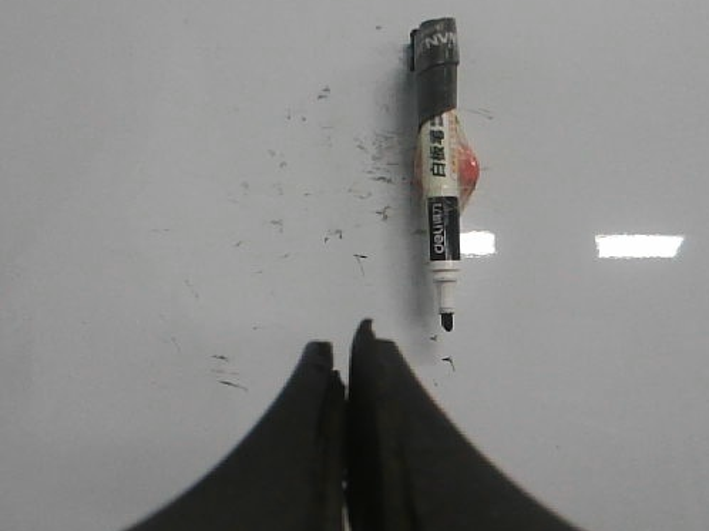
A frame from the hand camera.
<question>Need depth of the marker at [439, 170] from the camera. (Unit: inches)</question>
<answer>11.9 inches.</answer>
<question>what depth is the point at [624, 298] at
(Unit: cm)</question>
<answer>32.2 centimeters.</answer>
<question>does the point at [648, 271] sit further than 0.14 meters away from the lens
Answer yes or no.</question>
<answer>Yes.</answer>
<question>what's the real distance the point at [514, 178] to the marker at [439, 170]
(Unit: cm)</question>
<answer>4.5 centimeters.</answer>
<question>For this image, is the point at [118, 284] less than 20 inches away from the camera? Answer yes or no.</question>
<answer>Yes.</answer>
